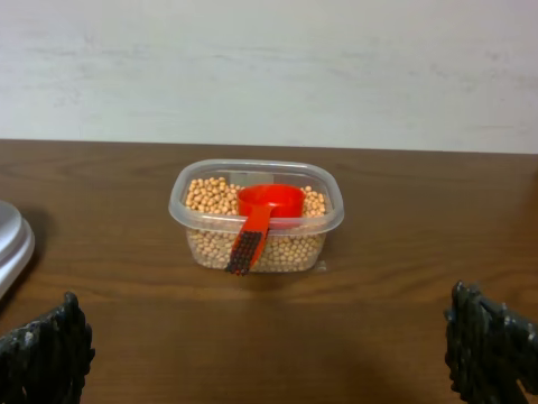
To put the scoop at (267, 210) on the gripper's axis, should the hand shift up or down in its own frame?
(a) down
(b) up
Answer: a
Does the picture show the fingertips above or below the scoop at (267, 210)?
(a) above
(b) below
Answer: b
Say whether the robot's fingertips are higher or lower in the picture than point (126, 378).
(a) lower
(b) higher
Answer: b
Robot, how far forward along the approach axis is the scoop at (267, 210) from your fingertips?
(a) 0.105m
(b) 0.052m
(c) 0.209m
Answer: c
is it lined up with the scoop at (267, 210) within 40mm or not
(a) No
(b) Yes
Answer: a
